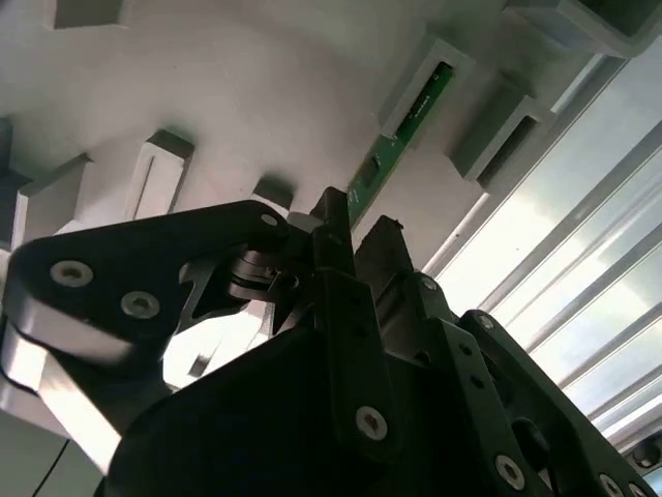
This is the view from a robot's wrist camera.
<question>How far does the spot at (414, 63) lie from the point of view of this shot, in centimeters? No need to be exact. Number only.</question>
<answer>15</answer>
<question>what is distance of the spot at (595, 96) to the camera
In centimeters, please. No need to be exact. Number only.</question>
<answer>16</answer>
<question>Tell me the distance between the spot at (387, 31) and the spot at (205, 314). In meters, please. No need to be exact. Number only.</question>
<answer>0.12</answer>
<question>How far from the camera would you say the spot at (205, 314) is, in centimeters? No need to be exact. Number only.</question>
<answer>10</answer>
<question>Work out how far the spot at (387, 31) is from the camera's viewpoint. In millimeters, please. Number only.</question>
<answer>147</answer>
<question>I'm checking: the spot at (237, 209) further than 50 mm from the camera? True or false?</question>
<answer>True.</answer>
